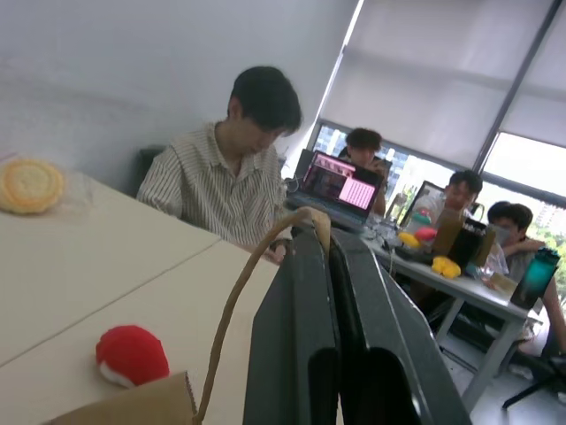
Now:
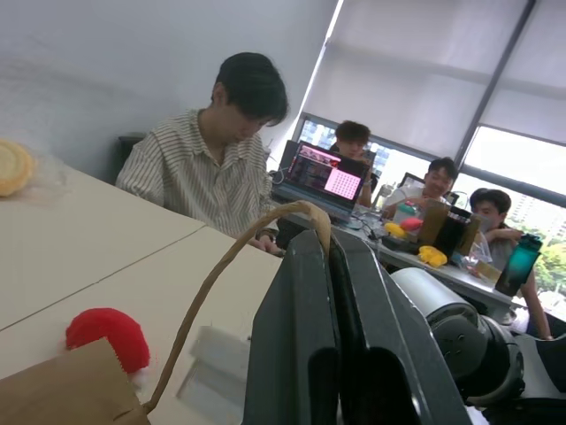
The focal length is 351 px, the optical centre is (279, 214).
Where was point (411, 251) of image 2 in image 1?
[425, 261]
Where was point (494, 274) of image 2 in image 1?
[510, 287]
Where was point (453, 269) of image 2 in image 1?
[467, 281]
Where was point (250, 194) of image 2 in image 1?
[266, 204]
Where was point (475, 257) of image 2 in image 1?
[490, 268]
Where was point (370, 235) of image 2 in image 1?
[383, 246]
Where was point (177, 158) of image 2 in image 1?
[195, 170]
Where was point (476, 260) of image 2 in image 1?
[491, 272]
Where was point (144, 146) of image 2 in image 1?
[164, 159]
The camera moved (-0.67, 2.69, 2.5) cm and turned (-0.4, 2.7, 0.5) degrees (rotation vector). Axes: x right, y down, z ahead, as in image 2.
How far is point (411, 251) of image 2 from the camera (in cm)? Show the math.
Same point in image 1: (425, 261)
Lens distortion: small
Without the rotation = (425, 261) rotated by (0.4, -2.7, -0.5) degrees = (406, 256)
Parallax in x = 406 − 411 = -5 px, too small to triangulate
Estimated depth ≈ 119.6 cm
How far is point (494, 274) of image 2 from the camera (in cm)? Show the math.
Same point in image 1: (510, 287)
Lens distortion: small
Without the rotation = (510, 287) rotated by (0.4, -2.7, -0.5) degrees = (487, 280)
Parallax in x = 487 − 494 = -7 px, too small to triangulate
Estimated depth ≈ 113.5 cm
